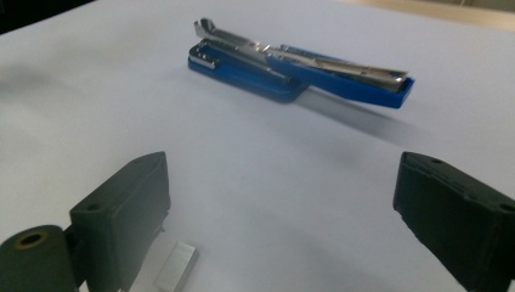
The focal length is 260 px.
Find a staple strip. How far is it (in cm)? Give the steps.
Pixel: (175, 265)
Opposite edges: (165, 262), (187, 273)
Size in pixels = √((187 - 165)² + (273 - 262)²) = 25 px
Actual size ≈ 1.4 cm
Distance from the camera = focal length · actual size / size in pixels = 260 · 1.4 / 25 = 14.6 cm
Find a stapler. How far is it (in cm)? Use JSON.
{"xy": [292, 67], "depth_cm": 21.4}
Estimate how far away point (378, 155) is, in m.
0.18
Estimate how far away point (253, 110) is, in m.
0.23
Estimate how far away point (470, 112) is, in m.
0.20
